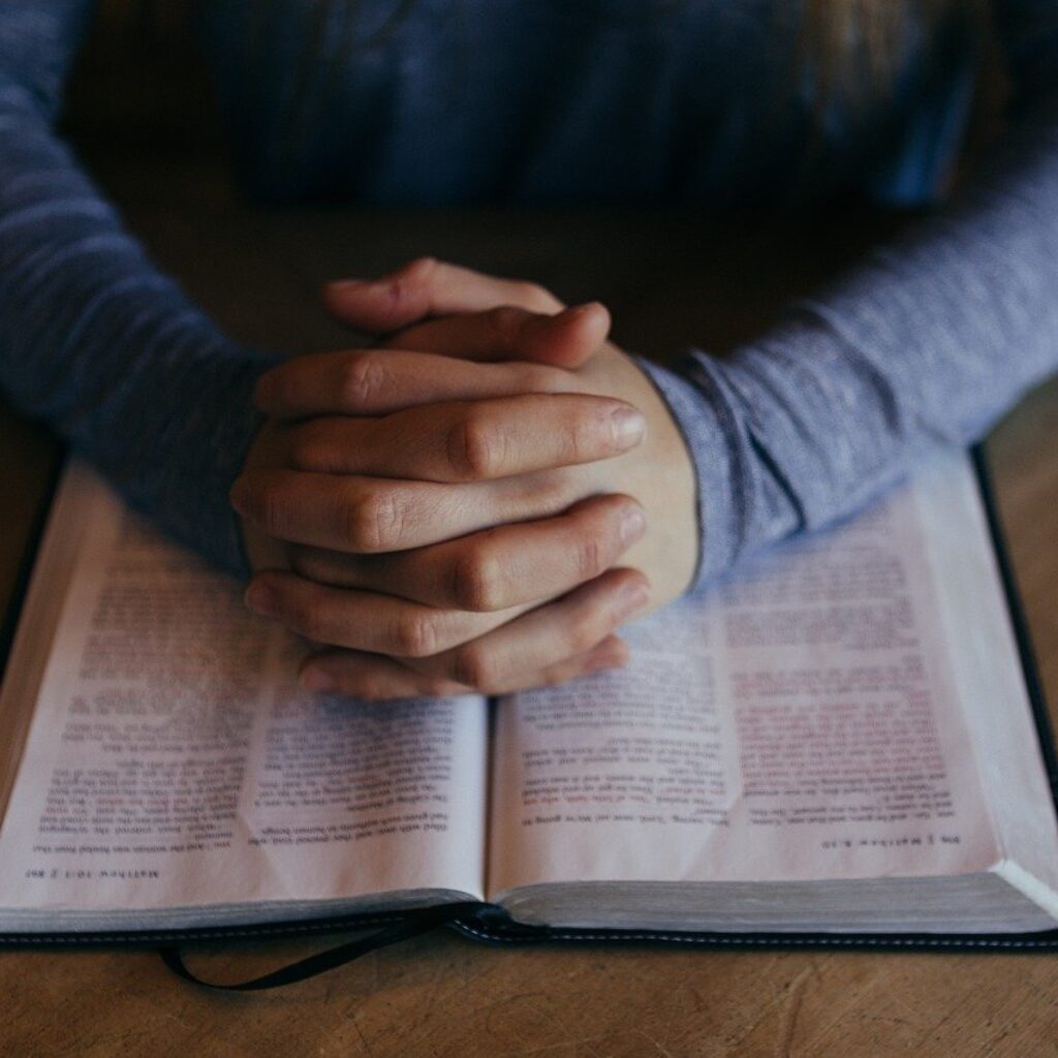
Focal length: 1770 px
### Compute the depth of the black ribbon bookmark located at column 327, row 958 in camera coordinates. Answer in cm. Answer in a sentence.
The black ribbon bookmark located at column 327, row 958 sits about 42 cm away.

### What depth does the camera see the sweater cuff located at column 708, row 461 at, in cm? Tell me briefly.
Close to 48 cm.

